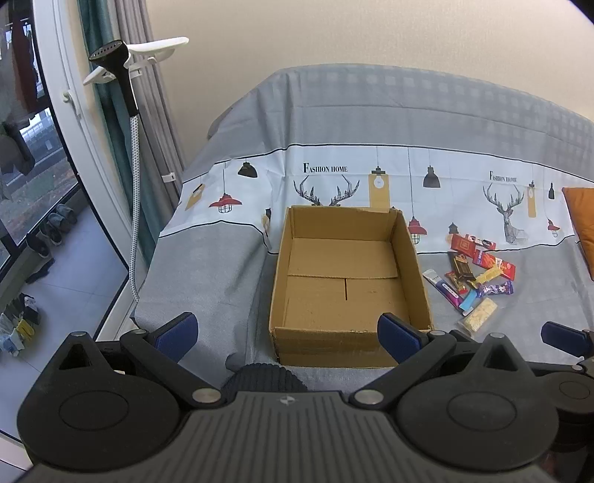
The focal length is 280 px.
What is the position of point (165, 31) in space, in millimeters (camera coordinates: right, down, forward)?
(-465, -786, 684)

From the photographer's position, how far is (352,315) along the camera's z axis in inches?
21.49

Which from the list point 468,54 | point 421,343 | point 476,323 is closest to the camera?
point 421,343

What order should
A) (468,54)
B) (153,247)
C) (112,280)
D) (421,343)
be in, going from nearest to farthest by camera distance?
(421,343) → (468,54) → (153,247) → (112,280)

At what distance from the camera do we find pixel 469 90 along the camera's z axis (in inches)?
24.86

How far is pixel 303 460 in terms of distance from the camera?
4.1 centimetres

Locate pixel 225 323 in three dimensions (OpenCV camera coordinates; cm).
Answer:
(-11.6, 12.2, 44.3)

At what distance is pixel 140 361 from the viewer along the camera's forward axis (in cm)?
7.1

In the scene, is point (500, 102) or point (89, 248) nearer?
point (500, 102)

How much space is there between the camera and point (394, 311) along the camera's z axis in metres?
0.54

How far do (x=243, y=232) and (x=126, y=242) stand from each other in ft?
2.67

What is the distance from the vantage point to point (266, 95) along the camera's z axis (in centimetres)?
72.4

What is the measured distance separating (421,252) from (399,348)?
0.64m

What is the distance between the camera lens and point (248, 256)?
0.56m

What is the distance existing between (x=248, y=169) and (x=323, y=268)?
13.39 inches

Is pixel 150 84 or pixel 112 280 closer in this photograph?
pixel 150 84

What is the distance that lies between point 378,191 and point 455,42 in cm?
61.3

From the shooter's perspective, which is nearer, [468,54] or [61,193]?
[468,54]

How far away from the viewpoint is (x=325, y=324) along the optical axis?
20.92 inches

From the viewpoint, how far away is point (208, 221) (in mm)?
574

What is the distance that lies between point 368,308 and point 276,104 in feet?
1.99

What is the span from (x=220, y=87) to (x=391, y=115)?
595 millimetres

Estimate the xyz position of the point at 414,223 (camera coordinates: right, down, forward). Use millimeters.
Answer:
(330, -74, 713)
